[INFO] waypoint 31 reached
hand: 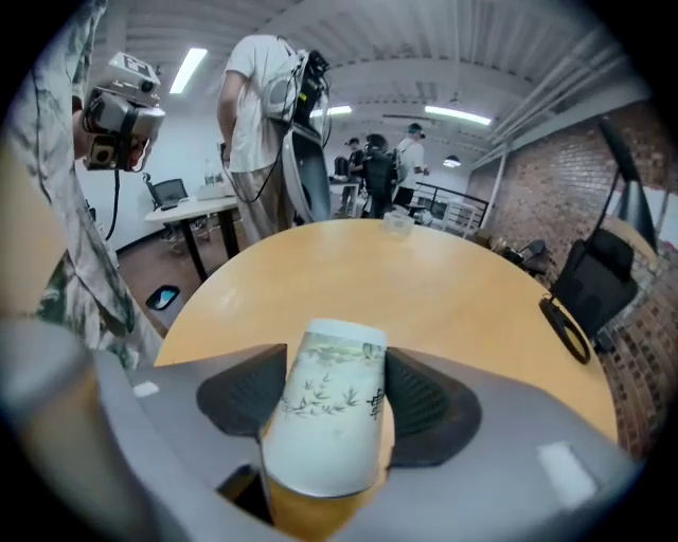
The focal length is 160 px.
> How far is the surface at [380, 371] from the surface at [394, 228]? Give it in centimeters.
approx 51.6cm
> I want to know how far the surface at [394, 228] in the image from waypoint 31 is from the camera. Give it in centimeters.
52.7cm or so.
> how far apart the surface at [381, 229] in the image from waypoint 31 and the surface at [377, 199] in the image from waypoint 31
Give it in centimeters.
Looks like 101.2cm.
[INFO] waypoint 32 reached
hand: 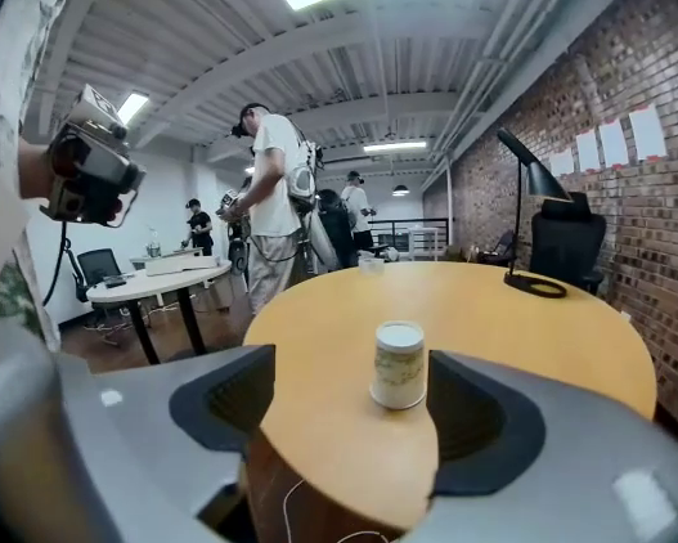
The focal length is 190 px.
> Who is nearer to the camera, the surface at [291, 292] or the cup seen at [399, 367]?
It's the cup seen at [399, 367].
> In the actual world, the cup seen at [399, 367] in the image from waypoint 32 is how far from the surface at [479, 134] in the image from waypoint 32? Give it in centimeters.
~365.5cm
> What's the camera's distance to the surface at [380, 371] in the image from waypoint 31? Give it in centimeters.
7.9cm, roughly.
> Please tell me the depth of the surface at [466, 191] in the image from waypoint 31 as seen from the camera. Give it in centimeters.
Looks like 349.3cm.
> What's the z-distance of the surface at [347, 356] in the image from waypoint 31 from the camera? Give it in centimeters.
About 7.6cm from the camera.
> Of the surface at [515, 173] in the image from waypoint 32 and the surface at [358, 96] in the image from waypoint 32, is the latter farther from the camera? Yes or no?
Yes.
